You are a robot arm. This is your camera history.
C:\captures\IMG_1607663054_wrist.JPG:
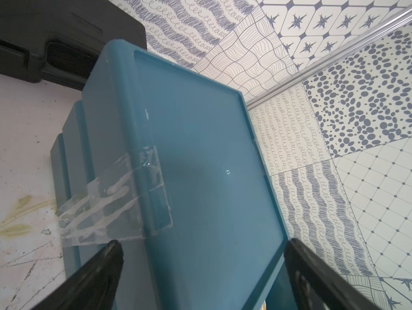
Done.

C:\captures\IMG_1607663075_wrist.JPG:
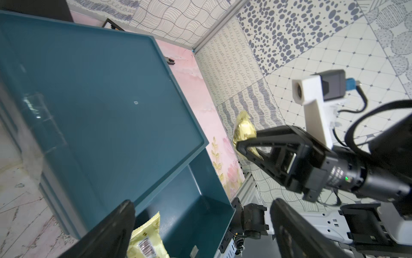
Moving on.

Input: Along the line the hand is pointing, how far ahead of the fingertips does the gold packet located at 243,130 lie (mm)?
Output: 113 millimeters
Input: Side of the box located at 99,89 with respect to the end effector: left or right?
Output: left
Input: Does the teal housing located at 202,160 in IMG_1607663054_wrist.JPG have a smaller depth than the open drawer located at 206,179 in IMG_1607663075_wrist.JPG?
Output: yes
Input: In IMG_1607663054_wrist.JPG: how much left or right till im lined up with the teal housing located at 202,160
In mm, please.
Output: 2 millimeters left
